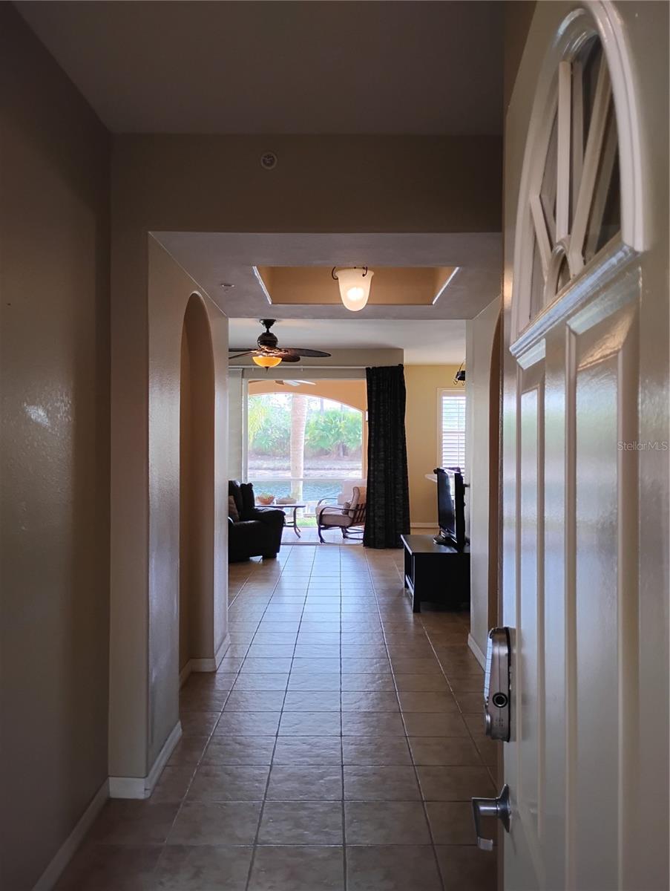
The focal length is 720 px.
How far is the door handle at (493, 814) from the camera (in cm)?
114.1
